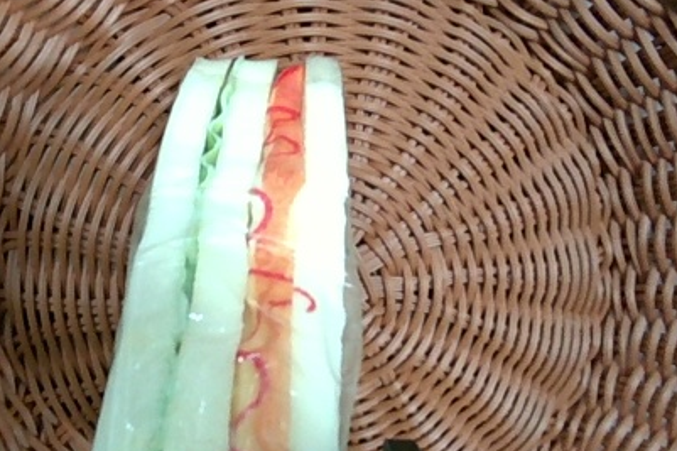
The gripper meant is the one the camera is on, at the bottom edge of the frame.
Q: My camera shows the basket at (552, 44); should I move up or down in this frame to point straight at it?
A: up
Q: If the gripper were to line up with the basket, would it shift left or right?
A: right
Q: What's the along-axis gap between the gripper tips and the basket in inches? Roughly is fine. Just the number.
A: 3
